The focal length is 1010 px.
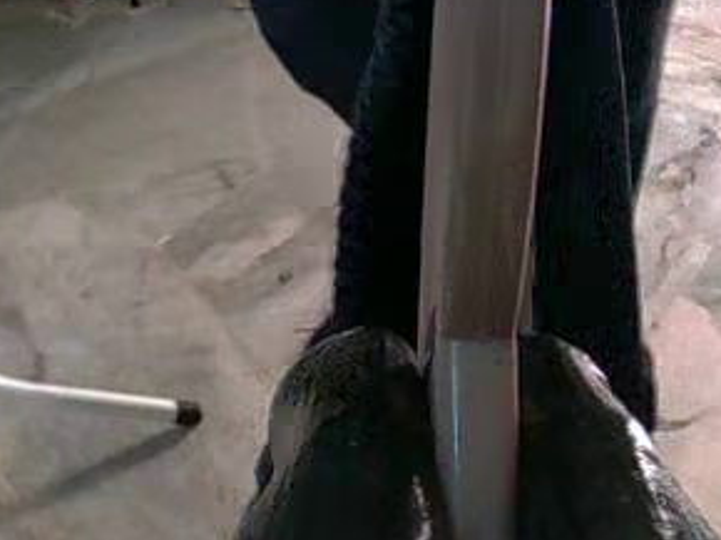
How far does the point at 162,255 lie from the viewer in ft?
4.444

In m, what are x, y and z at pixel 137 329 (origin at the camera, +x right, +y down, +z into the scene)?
(-0.273, 0.074, 1.240)

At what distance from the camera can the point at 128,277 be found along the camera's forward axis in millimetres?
1319

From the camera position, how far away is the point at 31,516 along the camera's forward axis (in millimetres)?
1022

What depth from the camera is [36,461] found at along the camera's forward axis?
1.078 metres

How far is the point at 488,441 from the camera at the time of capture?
0.074 m

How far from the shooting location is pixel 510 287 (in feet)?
0.264

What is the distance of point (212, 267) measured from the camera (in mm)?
1327

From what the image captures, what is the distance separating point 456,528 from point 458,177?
28 mm

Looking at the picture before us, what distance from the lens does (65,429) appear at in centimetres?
111.6

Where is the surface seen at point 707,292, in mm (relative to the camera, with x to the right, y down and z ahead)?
(436, 29, 1262)

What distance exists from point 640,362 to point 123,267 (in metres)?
1.261

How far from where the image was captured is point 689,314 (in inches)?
48.40

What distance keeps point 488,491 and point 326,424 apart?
0.014 meters

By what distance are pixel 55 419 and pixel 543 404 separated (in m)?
1.118

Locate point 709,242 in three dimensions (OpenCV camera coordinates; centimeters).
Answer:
(46.4, -3.5, 133.9)
